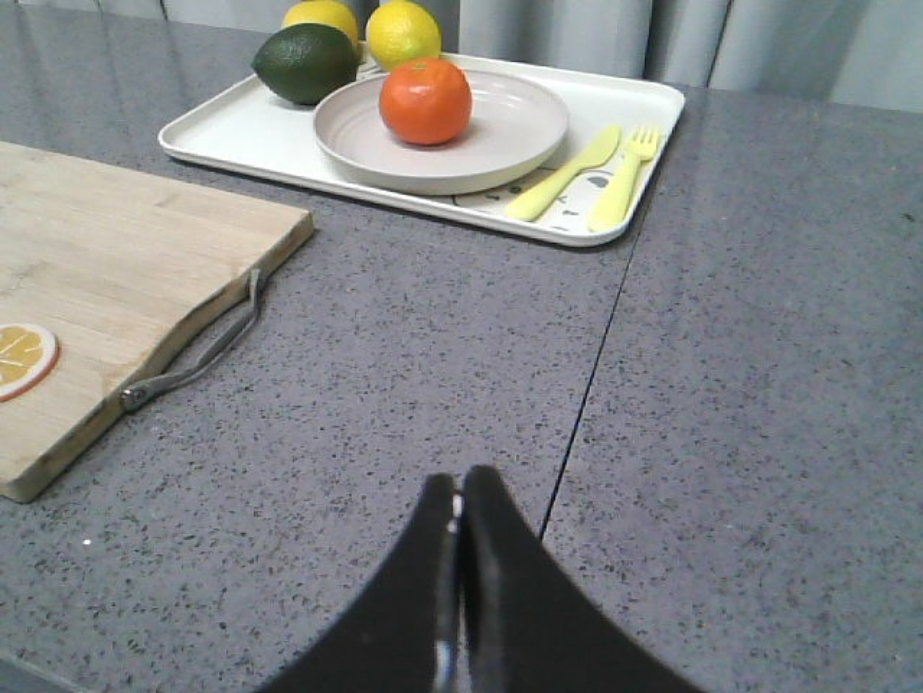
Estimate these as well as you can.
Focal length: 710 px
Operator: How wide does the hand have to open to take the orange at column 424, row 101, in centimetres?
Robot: 7.0 centimetres.
